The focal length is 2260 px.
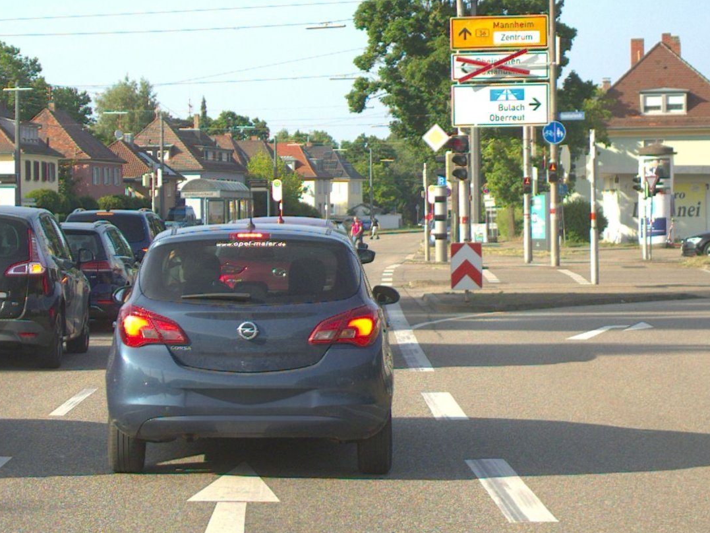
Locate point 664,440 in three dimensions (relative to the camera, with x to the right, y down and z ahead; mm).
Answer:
(2162, 1210, 15906)

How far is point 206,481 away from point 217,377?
69cm

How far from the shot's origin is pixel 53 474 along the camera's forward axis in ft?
43.5

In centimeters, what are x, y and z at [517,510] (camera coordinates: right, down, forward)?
(85, 128, 1192)

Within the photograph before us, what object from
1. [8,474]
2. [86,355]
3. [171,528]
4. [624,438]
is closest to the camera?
[171,528]

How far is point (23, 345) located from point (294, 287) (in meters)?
10.4

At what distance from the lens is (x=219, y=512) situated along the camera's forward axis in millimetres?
11528

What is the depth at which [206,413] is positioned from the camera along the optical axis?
41.9ft

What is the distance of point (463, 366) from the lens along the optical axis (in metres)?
23.1

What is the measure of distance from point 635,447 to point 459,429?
1601mm

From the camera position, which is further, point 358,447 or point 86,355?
point 86,355

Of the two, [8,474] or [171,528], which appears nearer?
[171,528]

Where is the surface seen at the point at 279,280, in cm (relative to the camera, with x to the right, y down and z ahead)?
(-44, 8, 1296)

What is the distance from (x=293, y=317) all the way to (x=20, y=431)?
145 inches

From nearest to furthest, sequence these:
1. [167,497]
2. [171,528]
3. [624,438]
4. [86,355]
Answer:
[171,528] < [167,497] < [624,438] < [86,355]

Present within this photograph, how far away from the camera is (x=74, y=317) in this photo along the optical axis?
2229 cm

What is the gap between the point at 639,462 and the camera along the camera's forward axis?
1444 cm

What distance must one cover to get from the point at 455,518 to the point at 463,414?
19.4 feet

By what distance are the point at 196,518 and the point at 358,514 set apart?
87 centimetres

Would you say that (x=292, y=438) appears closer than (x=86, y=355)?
Yes

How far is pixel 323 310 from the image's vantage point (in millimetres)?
12880

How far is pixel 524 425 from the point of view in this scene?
16889 mm

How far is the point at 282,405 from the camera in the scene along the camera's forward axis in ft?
42.1
